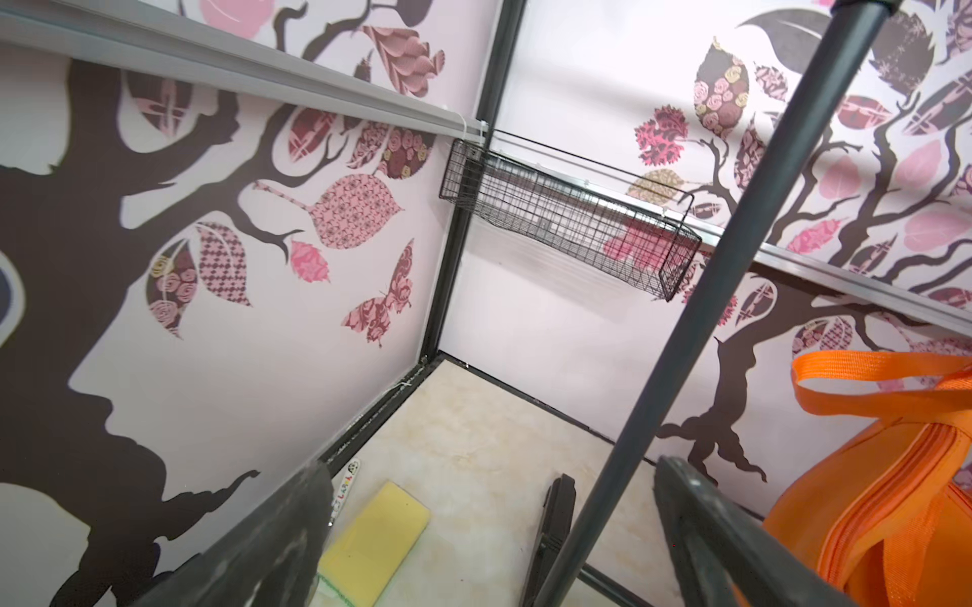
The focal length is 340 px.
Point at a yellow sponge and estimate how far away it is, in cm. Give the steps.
Location: (374, 540)
Opposite edges: (349, 526), (398, 565)
Span in the image = √((398 − 349)² + (565 − 526)²) = 63 px
Real span ≈ 6.9 cm
Depth = focal length × real span / span in the image = 340 × 6.9 / 63 = 37.2 cm
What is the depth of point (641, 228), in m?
0.591
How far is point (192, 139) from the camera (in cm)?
22.9
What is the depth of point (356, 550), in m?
0.375
